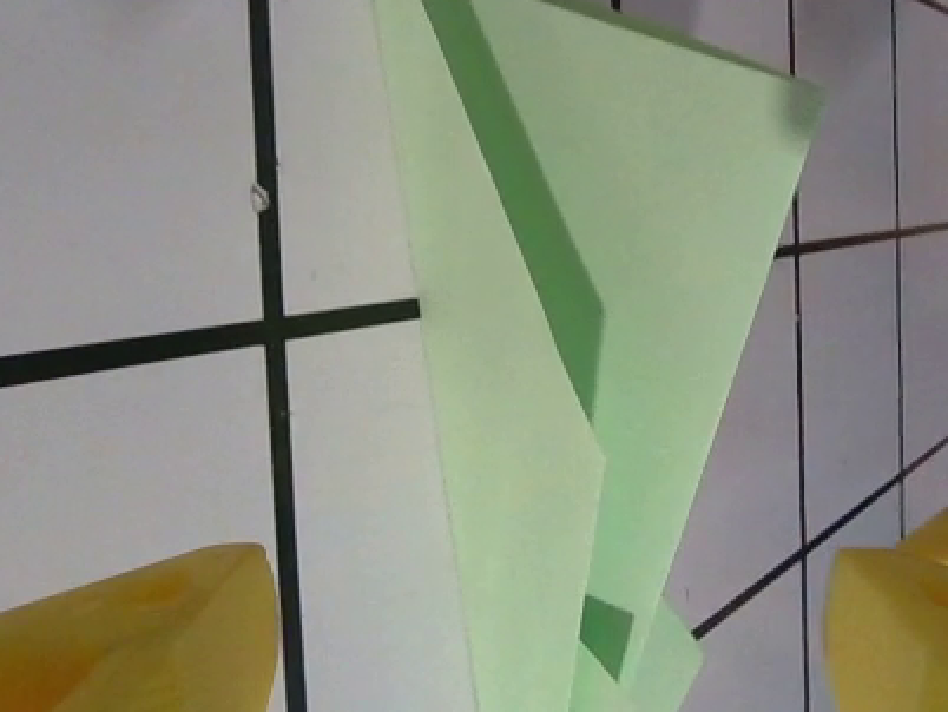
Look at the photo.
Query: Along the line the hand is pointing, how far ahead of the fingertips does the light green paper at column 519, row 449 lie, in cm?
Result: 5.6
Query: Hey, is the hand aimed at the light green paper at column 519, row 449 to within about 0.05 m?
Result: yes
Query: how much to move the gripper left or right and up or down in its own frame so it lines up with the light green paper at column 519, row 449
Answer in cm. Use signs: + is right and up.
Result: -0.4, -2.6
